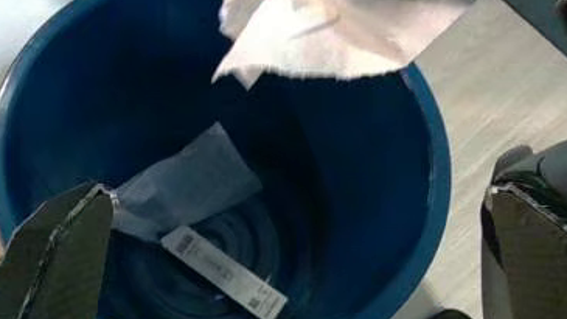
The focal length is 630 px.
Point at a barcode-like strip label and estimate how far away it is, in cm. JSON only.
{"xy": [224, 276], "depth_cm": 59.9}
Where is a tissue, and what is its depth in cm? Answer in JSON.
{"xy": [303, 24], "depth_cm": 19.3}
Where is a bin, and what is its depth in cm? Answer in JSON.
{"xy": [44, 129], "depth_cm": 43.5}
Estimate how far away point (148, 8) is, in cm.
47.0
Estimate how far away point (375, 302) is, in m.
0.367
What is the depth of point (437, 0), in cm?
19.4
